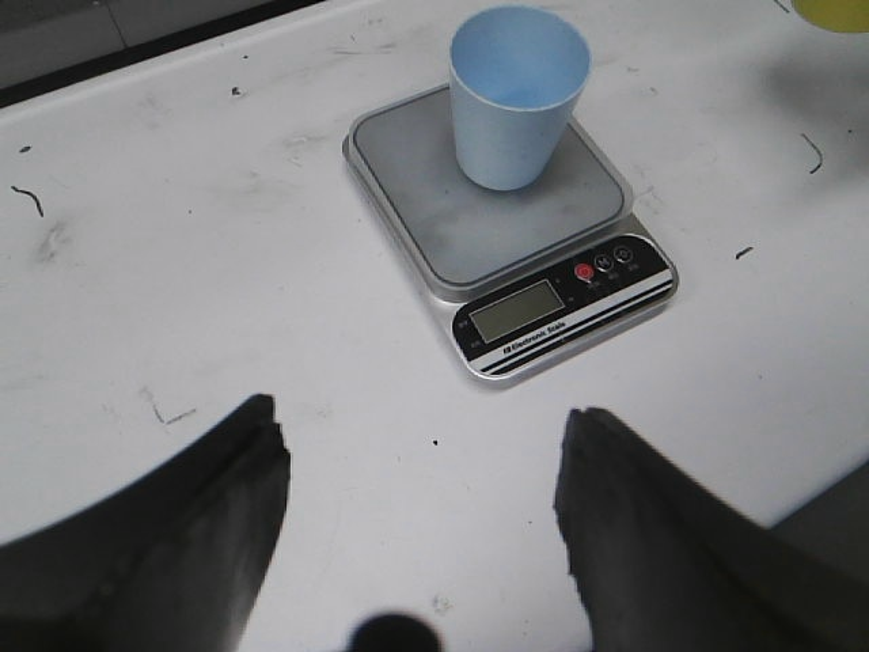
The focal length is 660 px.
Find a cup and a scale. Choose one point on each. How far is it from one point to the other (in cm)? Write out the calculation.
Cup: at (520, 61), depth ≈ 38.6 cm
Scale: at (532, 272), depth ≈ 40.2 cm
Offset in the image plane ≈ 12.1 cm
Depth offset = 40.2 − 38.6 = 1.6 cm
Distance = √(offset in the image plane² + depth offset²) = √(12.1² + 1.6²) = 12.2 cm
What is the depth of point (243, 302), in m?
0.41
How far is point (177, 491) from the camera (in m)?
0.08
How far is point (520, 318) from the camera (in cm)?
39.0
